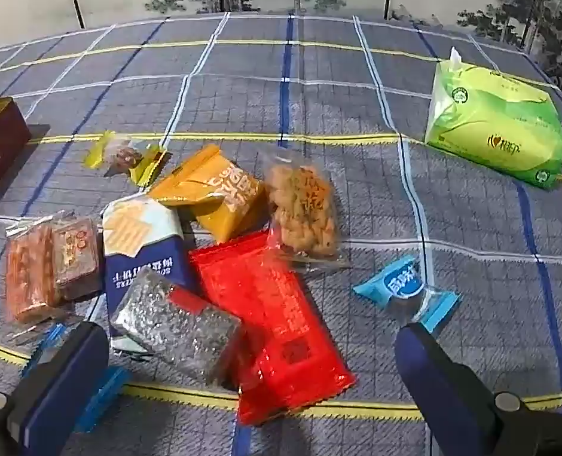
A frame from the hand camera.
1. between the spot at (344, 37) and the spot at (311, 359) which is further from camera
The spot at (344, 37) is the farther one.
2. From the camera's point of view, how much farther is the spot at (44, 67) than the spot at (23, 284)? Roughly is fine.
Close to 24 cm.
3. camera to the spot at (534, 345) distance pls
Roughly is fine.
The spot at (534, 345) sits about 19 cm away.
